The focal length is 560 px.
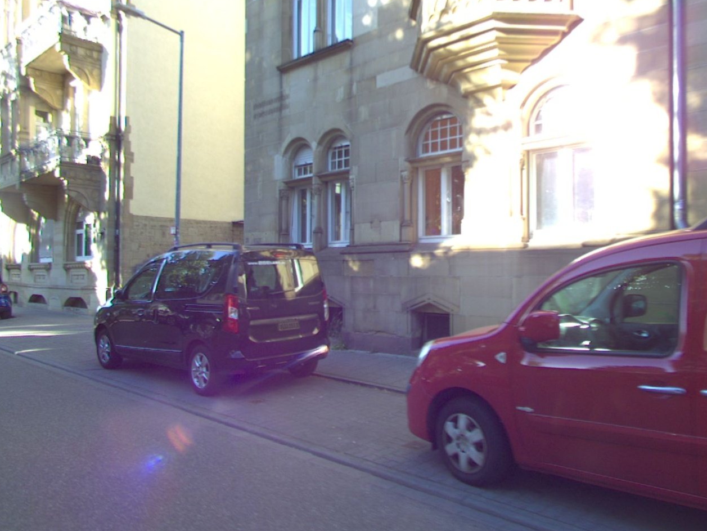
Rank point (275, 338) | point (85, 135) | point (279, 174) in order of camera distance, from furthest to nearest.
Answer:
point (85, 135), point (279, 174), point (275, 338)

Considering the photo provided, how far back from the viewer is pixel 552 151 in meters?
7.53

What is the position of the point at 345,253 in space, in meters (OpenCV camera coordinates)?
(-0.14, -0.22, 9.84)

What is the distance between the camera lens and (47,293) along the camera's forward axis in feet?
66.1

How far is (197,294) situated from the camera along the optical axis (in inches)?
286

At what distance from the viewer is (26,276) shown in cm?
2201

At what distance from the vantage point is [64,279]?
757 inches

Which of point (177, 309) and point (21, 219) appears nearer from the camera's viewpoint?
point (177, 309)

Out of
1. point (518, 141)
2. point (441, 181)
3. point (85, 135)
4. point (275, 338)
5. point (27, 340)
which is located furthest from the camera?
point (85, 135)

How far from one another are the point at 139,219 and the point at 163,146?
7.80 feet

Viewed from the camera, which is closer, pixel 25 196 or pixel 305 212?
pixel 305 212

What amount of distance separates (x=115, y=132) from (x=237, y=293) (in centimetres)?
1268

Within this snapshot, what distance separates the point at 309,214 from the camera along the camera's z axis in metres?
11.1

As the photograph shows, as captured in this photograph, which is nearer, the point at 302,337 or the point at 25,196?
the point at 302,337

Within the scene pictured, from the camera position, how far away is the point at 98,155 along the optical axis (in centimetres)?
1754

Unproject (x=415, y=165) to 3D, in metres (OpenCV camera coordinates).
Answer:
(1.00, -1.57, 8.95)

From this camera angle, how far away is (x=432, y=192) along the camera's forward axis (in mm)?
9469

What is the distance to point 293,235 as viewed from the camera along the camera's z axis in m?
11.4

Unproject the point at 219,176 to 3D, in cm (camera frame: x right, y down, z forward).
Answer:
(-450, -293, 1925)

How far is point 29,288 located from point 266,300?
60.8ft

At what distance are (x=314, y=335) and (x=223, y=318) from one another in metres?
1.11

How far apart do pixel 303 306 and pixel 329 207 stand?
3.90 meters

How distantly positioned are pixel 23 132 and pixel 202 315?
16.2m
